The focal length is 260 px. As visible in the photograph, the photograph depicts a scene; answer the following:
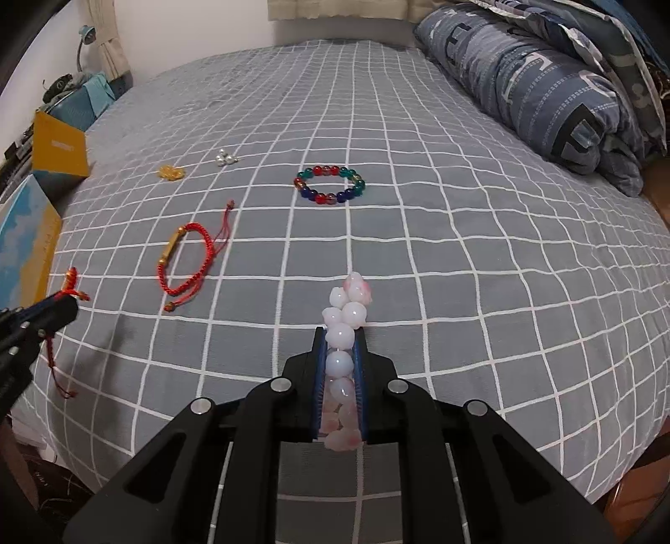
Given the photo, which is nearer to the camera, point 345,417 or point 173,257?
point 345,417

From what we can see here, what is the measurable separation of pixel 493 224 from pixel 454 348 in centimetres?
13.3

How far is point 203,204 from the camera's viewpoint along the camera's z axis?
0.228 m

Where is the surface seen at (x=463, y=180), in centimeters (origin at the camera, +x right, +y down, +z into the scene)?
(13.3, -10.0, 24.8)

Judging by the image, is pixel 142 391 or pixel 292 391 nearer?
pixel 292 391

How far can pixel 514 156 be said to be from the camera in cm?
29.7

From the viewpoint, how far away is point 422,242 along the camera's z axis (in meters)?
0.204

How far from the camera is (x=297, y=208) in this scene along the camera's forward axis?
0.737 ft

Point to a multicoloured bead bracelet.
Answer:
(330, 185)

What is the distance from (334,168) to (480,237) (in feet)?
0.526

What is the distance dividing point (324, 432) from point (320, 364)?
3.4cm

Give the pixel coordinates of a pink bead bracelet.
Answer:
(340,334)

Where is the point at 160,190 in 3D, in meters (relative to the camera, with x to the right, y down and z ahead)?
(-0.227, -0.102, 0.251)

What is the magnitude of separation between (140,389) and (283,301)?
128 mm

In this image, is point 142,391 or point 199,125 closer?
point 142,391

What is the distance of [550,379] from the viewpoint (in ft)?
0.424

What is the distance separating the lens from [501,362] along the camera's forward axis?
0.478 feet

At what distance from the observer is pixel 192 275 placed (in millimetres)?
181

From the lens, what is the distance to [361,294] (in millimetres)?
130
